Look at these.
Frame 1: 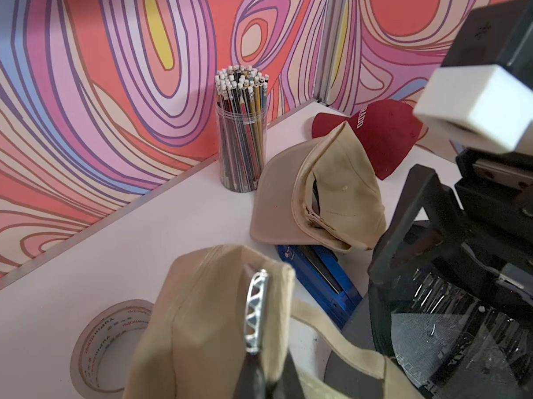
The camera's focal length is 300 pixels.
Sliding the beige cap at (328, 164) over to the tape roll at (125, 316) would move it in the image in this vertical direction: down.
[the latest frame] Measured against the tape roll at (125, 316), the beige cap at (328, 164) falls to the right in the image.
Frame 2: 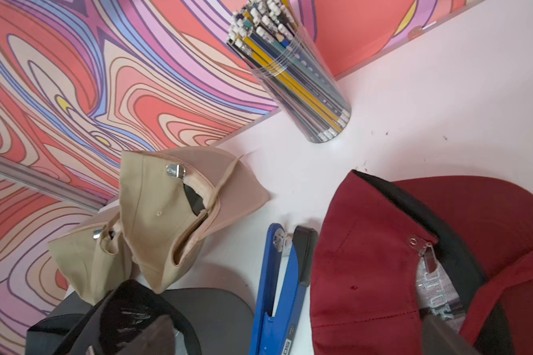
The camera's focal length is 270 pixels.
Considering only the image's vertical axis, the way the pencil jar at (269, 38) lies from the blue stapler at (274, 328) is up.
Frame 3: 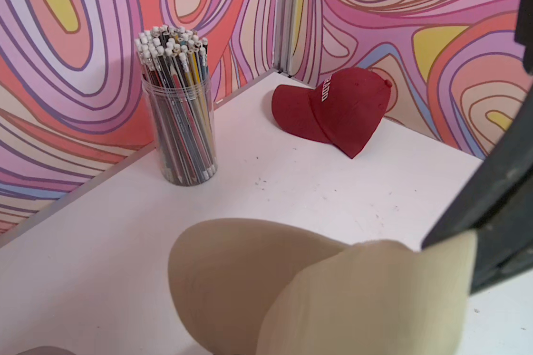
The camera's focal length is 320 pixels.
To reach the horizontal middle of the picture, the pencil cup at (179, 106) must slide right.
